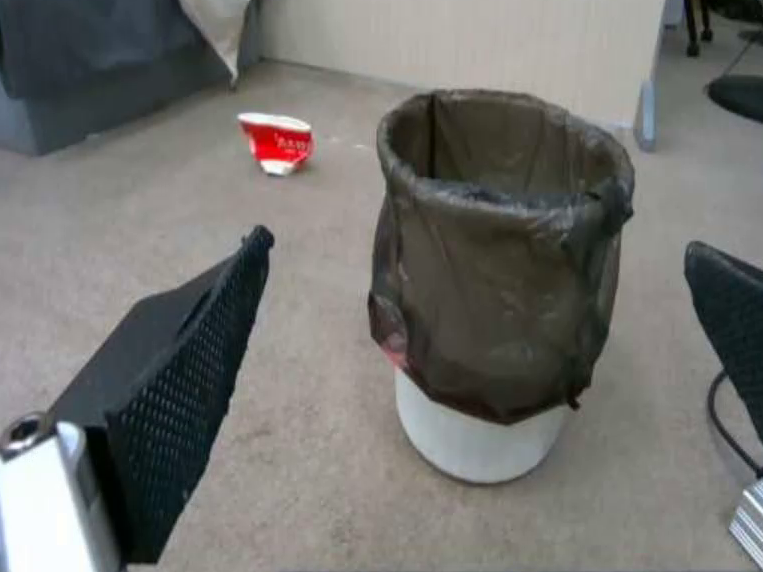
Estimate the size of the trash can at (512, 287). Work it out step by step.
Actual size ≈ 22.9 cm
Endpoints: (371, 280), (615, 293)
Size in pixels = sqrt((615 - 371)^2 + (293 - 280)^2) = 244 px
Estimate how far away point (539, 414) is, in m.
0.435
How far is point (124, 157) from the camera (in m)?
0.950
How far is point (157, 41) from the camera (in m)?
1.103
